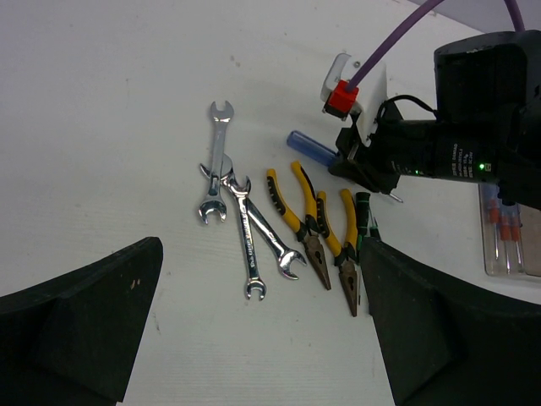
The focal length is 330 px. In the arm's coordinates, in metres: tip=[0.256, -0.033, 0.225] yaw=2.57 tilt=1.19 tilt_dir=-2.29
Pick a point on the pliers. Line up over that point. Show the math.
Pliers: pixel (307, 232)
Where the gripper would land: (198, 278)
Offset right in the picture ≈ 0.127 m
Offset up in the picture ≈ 0.057 m
Picture right, in the arm's axes = (cos(yaw), sin(yaw)) = (cos(2.57), sin(2.57)) = (-0.841, 0.541)
Picture up, in the arm's axes = (-sin(yaw), cos(yaw)) = (-0.541, -0.841)
Move = offset right × picture right + offset up × picture up = 0.127 × (-0.841, 0.541) + 0.057 × (-0.541, -0.841) = (-0.138, 0.021) m
New position = tip + move = (0.256, -0.033) + (-0.138, 0.021) = (0.118, -0.012) m
Length of the move = √((-0.138)² + 0.021²) = 0.140 m
Lined up to begin with (within 0.02 m)? 0.140 ≥ 0.02, so no
